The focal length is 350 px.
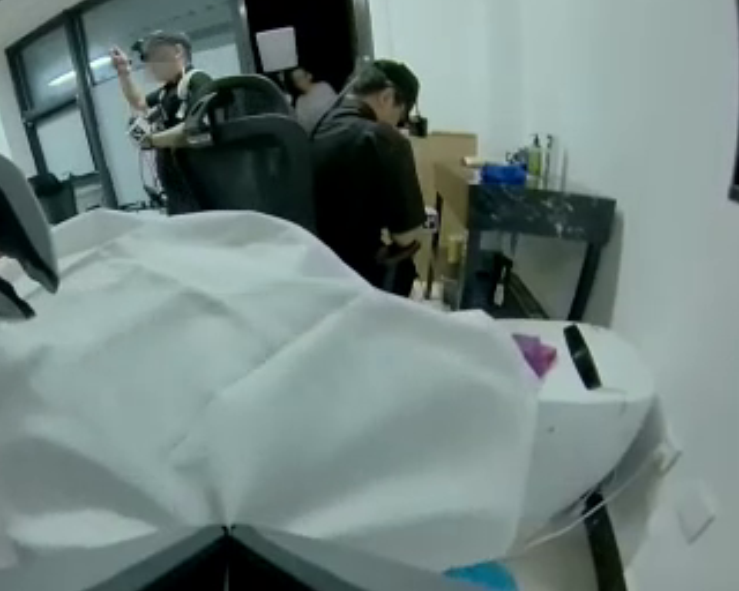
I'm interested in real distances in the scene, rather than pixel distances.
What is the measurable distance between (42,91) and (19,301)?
4.263 meters

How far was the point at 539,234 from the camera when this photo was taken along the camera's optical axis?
1203mm

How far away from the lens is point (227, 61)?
239.3 cm

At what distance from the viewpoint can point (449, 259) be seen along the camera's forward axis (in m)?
1.999

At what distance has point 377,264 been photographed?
1086mm

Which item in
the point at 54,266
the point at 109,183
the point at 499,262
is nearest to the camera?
the point at 54,266

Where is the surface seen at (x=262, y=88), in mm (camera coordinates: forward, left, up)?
(739, 209, 481)

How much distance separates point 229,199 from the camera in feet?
3.011

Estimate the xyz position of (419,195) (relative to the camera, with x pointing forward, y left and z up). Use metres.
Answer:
(1.046, -0.146, 0.283)

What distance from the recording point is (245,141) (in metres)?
0.747

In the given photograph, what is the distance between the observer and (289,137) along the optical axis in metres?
0.694

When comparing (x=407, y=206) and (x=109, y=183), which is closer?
(x=407, y=206)

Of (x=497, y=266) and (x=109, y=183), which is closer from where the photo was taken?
(x=497, y=266)

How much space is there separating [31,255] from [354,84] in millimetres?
1122

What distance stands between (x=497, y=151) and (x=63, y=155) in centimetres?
382.7

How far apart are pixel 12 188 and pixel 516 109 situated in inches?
91.05

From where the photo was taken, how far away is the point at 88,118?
2452mm
